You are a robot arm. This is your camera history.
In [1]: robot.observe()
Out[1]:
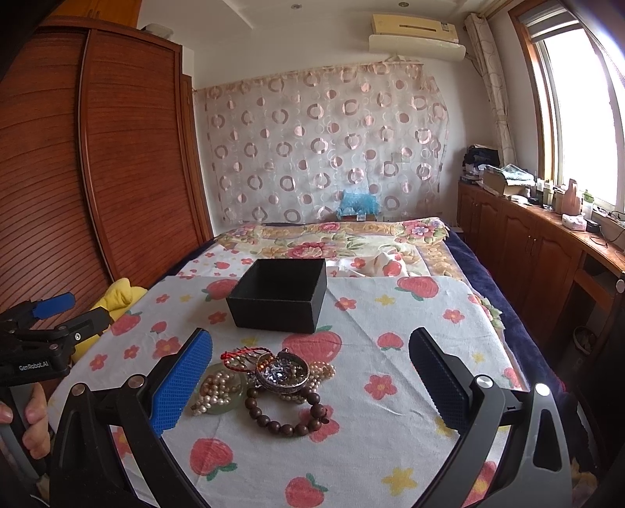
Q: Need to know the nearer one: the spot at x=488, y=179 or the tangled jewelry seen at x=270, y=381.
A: tangled jewelry seen at x=270, y=381
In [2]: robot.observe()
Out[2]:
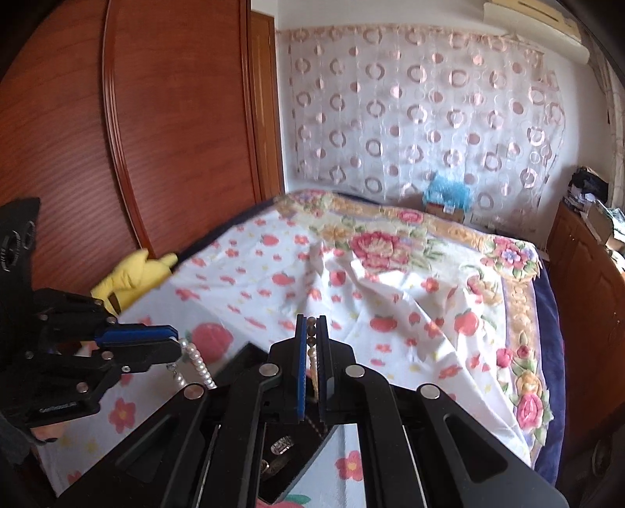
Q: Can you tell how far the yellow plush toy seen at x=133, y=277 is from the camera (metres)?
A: 0.53
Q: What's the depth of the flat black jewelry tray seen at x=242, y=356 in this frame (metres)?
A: 0.24
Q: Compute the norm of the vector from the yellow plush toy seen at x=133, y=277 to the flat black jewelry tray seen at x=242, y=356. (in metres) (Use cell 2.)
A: 0.50
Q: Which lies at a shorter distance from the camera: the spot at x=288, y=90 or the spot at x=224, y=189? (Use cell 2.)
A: spot at x=224, y=189
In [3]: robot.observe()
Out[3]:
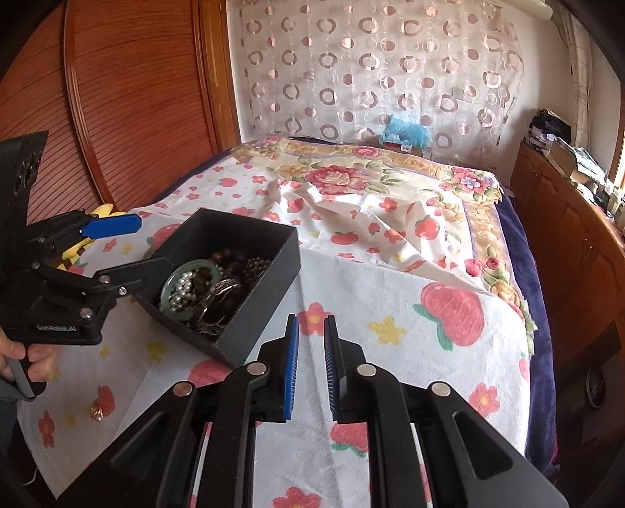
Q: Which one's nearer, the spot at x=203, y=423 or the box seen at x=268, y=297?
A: spot at x=203, y=423
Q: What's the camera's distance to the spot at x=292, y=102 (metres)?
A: 1.71
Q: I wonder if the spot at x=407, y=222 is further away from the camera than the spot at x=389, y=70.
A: Nope
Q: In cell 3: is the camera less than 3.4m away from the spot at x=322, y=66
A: Yep
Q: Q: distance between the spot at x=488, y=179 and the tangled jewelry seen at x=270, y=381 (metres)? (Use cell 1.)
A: 1.94
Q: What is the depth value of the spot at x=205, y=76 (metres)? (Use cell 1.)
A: 1.71
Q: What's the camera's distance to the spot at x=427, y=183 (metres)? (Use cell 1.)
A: 1.91
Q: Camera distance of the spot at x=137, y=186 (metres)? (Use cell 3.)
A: 0.79
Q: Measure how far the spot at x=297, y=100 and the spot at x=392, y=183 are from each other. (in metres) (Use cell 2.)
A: 1.10
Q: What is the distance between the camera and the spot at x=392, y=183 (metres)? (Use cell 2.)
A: 1.80
